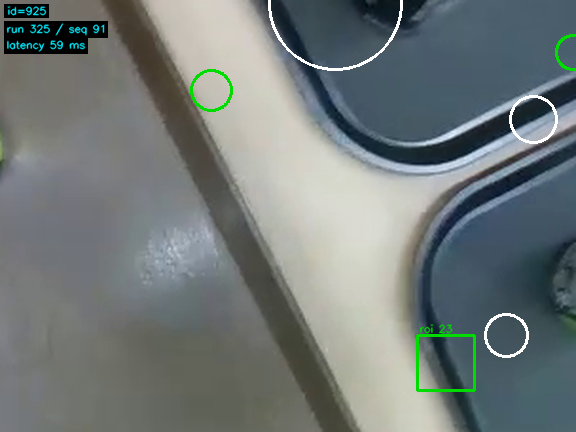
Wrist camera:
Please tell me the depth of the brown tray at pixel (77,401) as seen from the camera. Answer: I'd estimate 33.1 centimeters.
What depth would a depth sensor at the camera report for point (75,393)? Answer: 33.0 centimeters or so.
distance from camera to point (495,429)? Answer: 35.1 centimeters, roughly.
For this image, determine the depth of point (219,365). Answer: Estimated at 33.5 centimeters.
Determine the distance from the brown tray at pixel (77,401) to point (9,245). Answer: About 8.7 centimeters apart.
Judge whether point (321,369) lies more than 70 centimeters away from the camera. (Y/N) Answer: N
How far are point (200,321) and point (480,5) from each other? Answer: Looks like 21.4 centimeters.
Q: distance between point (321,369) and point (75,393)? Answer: Straight line: 12.6 centimeters.
